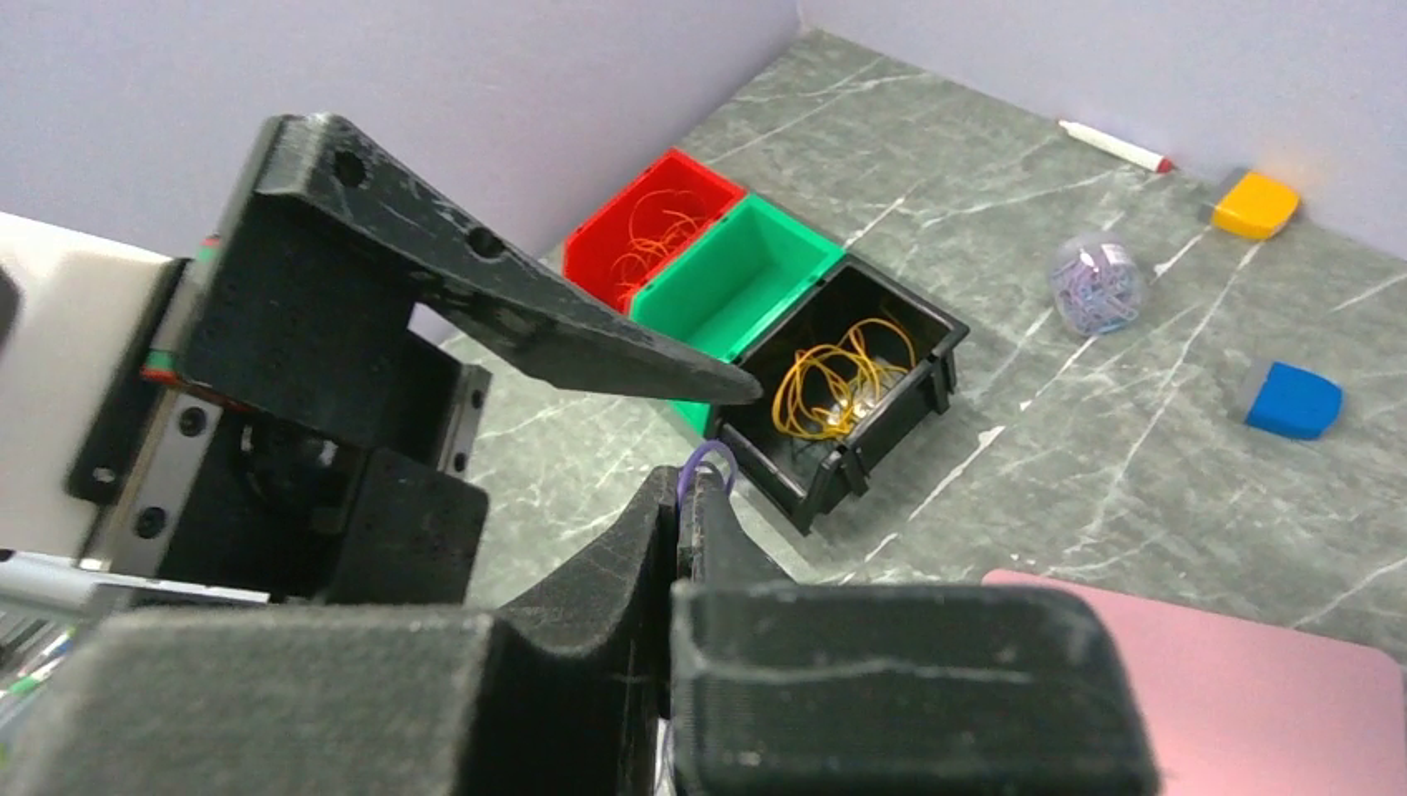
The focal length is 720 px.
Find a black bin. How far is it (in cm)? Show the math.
Pixel: (851, 294)
Edges: (749, 477), (925, 301)
Size in the image = sqrt((925 - 749)^2 + (477 - 301)^2) = 249 px
Real size: about 18.2 cm
Distance = focal length * real size / size in the image = 720 * 18.2 / 249 = 52.6 cm
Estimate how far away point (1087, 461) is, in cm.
50.1
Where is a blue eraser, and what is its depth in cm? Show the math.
Pixel: (1291, 398)
Edges: (1279, 433), (1301, 369)
Size in the image = sqrt((1301 - 1279)^2 + (433 - 369)^2) = 68 px
Real size: about 4.5 cm
Distance = focal length * real size / size in the image = 720 * 4.5 / 68 = 47.6 cm
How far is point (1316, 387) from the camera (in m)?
0.456
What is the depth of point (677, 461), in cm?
61.6
